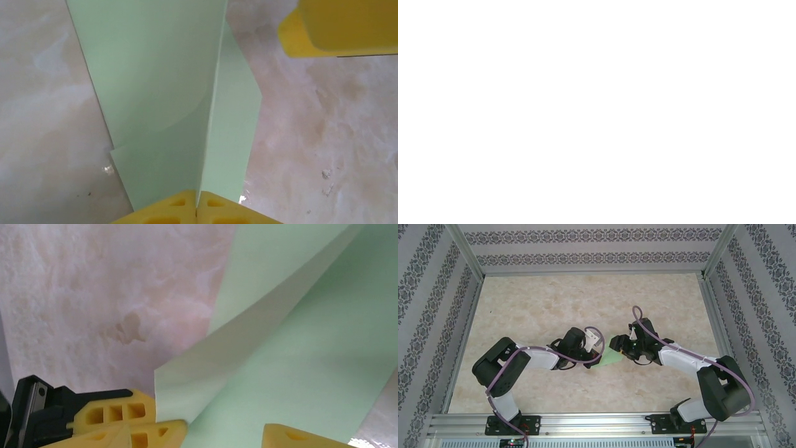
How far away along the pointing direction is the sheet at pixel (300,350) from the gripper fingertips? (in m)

The sheet at pixel (300,350) is 0.045 m ahead.

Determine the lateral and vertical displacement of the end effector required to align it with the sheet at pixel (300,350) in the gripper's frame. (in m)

0.052 m to the right and 0.011 m up.

